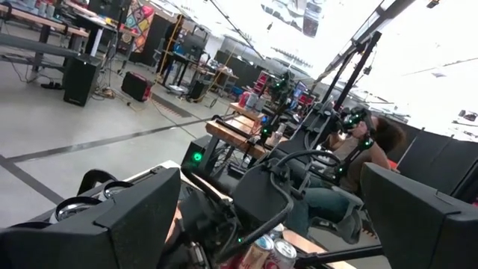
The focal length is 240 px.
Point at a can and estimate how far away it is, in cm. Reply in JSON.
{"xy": [284, 253], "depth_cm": 50.0}
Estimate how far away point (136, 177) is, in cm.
71.4
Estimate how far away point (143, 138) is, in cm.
314.1
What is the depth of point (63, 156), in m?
2.110
